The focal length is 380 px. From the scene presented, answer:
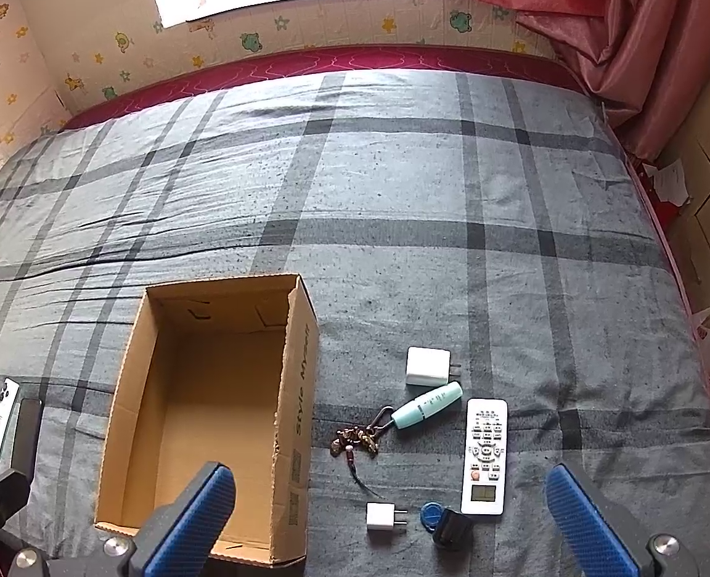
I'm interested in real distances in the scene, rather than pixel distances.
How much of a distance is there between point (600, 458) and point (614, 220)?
42.0 cm

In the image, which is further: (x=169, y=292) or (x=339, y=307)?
(x=339, y=307)

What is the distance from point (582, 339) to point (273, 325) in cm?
41.6

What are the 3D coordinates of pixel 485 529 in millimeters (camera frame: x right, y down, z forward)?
(138, 257, 331)

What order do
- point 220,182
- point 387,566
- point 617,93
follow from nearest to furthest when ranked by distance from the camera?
point 387,566 < point 220,182 < point 617,93

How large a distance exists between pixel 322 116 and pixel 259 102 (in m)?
0.196

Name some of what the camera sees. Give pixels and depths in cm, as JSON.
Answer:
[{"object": "keychain", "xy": [362, 439], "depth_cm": 40.7}]

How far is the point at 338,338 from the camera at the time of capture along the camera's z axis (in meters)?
0.487

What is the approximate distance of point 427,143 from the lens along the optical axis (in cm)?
69.3

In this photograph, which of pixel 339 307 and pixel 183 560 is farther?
pixel 339 307

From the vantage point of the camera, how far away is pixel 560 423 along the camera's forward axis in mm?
384

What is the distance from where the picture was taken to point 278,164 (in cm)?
70.5

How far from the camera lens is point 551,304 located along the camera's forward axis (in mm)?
479

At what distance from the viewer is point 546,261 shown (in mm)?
522

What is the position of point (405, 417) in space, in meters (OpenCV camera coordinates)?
(0.056, 0.144, 0.405)

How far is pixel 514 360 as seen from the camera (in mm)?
440

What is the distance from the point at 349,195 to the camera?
63.4cm

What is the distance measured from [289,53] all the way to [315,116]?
57.4 cm
